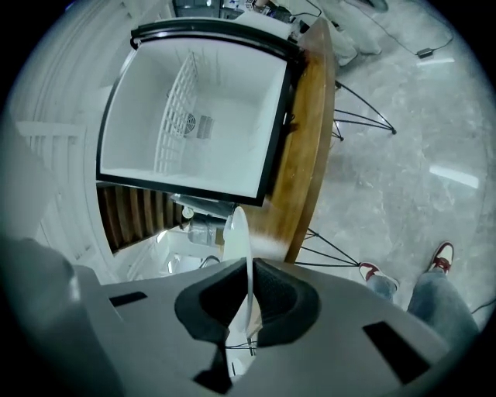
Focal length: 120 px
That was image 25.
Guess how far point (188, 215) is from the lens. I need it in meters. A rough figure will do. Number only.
1.5

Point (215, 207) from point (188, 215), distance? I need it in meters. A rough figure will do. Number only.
0.4

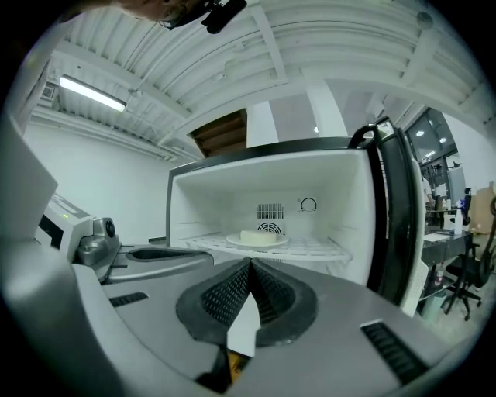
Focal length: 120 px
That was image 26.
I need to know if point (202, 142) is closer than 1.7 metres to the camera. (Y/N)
N

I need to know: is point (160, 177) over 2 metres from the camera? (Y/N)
Y

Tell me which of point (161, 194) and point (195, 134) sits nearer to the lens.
point (195, 134)

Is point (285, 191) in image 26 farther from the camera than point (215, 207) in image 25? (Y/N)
N

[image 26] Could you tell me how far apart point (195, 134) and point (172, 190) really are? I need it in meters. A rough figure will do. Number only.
3.5

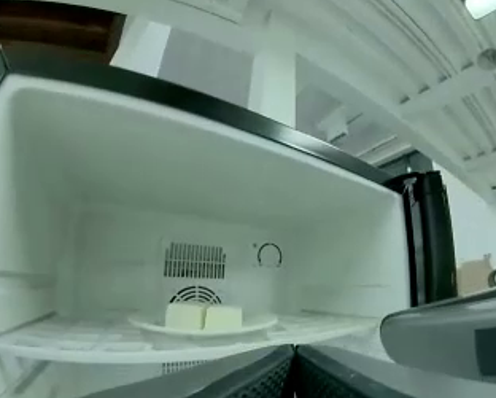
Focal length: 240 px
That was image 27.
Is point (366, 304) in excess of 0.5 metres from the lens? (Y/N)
N

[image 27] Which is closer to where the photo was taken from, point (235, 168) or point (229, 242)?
point (235, 168)

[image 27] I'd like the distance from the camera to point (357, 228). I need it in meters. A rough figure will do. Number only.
0.4

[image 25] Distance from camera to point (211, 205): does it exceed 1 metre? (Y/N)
Y

